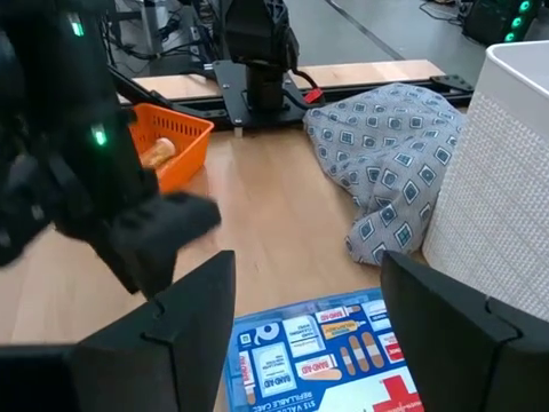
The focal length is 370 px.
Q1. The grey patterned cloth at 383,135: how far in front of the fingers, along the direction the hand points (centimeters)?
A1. Around 37.5 cm forward.

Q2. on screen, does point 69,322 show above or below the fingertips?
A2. Point 69,322 appears below the fingertips in the photo.

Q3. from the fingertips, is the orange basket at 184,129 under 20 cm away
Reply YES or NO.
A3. NO

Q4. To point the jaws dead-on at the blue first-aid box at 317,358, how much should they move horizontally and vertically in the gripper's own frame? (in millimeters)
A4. The sideways and vertical offset from the gripper's axis to the blue first-aid box at 317,358 is 18 mm right and 150 mm down.

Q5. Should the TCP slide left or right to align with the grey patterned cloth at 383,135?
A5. From what I can see, right.

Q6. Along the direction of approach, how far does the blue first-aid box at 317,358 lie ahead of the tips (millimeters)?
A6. Looks like 124 mm.

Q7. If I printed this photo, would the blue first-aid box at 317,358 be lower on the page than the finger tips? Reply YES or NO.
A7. YES.

